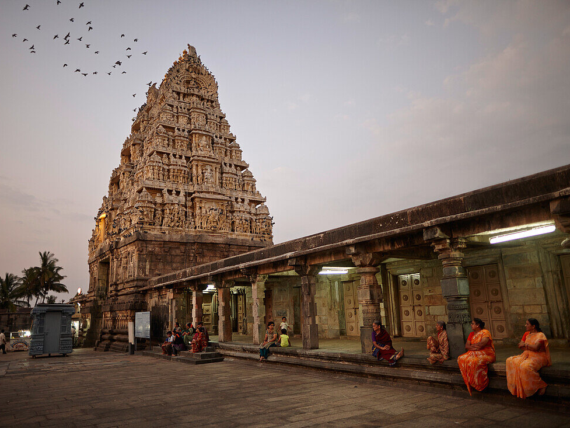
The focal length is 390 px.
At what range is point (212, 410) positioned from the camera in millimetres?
6264

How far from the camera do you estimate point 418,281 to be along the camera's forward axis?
11991 millimetres

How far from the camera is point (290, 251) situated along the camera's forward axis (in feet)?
35.6

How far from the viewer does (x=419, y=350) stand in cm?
924

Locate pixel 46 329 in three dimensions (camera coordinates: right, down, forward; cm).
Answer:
(-1136, 548, 1800)

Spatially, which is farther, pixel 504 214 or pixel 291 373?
pixel 291 373

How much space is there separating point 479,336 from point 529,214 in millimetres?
2141

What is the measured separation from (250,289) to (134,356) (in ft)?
20.4

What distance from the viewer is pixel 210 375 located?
10167mm

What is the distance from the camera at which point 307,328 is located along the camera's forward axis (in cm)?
1045

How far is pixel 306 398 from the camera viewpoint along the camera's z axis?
22.8ft

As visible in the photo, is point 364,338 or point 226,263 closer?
point 364,338

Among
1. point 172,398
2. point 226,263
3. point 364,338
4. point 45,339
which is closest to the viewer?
point 172,398

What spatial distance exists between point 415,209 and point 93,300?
24795 mm

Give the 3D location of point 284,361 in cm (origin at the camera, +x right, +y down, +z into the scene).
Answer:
(-3, 408, 1073)

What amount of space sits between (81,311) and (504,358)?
27868 mm

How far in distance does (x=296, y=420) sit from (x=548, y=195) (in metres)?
4.91

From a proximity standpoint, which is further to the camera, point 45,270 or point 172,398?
point 45,270

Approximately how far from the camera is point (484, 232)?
6863mm

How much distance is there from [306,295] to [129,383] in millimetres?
4938

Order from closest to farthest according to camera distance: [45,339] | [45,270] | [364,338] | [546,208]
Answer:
1. [546,208]
2. [364,338]
3. [45,339]
4. [45,270]

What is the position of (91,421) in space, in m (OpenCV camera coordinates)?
(-2.96, 3.17, 5.79)

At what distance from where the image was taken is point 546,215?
6.13 m
